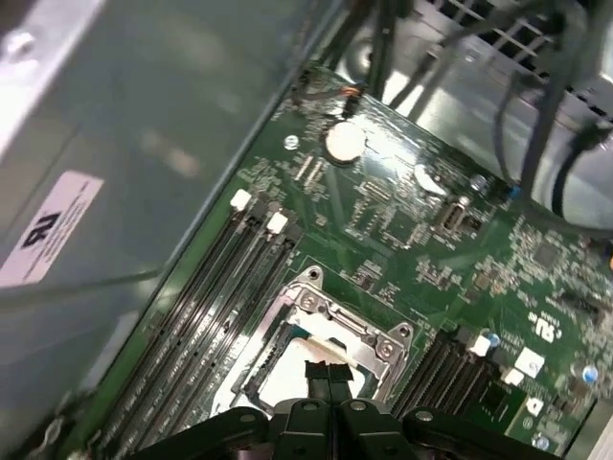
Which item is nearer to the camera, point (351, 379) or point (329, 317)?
point (351, 379)

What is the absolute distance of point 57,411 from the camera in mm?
178

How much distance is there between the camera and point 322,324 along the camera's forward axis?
193 millimetres

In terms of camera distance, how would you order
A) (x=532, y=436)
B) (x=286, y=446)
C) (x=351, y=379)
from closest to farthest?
(x=286, y=446) → (x=351, y=379) → (x=532, y=436)

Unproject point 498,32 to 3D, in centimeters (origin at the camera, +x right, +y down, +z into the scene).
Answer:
(10.2, -10.8, 19.9)

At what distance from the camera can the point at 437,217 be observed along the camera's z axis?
0.20 m

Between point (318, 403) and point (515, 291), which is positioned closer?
point (318, 403)

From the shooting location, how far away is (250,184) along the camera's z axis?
20.0 cm

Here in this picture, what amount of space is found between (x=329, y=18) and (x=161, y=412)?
0.740 feet

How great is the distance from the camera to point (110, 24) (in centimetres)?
6.8

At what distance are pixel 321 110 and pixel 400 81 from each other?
0.181 feet

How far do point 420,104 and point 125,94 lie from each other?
178 millimetres

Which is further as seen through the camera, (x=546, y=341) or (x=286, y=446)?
(x=546, y=341)

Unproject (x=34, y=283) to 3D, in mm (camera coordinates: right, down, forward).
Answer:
(-68, 12, 94)

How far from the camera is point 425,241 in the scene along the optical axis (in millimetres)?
202

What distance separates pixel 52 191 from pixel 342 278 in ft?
0.48

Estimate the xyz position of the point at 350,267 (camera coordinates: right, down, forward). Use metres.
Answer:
(0.023, 0.018, 0.201)

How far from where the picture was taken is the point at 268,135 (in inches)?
7.93

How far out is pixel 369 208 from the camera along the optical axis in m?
0.20

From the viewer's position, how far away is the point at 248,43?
129 millimetres

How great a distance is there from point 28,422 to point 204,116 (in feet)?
0.47

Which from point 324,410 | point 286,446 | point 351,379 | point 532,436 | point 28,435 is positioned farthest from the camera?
point 532,436

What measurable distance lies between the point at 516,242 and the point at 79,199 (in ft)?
0.67
